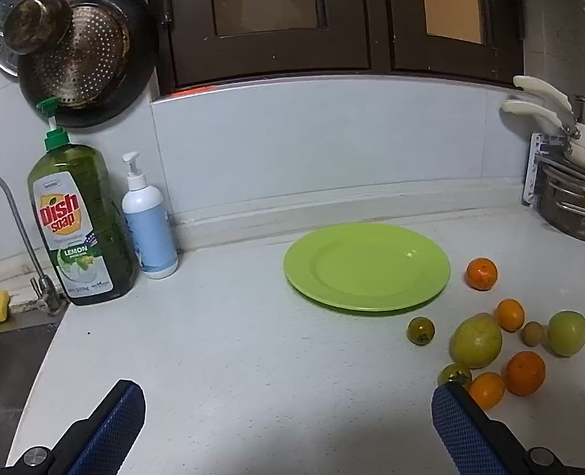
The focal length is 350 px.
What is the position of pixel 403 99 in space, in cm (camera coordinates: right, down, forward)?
(18.6, -23.9, 53.9)

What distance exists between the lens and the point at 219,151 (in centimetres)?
52.0

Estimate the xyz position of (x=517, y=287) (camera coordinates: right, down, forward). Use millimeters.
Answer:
(307, 58, 400)

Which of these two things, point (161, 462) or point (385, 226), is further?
point (385, 226)

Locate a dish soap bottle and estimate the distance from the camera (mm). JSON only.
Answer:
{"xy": [80, 223], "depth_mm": 387}

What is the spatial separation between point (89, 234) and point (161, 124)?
196 millimetres

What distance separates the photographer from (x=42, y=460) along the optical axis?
0.177ft

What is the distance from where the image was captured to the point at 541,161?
577 mm

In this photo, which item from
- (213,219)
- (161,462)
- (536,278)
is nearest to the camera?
(161,462)

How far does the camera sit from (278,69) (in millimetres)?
546

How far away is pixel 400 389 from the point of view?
0.917 ft

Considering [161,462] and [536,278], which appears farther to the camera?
[536,278]

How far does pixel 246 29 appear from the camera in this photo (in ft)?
1.69

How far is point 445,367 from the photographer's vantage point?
297mm

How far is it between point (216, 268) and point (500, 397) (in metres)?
0.40

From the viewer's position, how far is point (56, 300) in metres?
0.45

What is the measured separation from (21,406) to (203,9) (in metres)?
0.64

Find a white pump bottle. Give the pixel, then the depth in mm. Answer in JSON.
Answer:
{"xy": [148, 226], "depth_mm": 447}

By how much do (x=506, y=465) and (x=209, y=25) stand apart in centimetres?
62.1
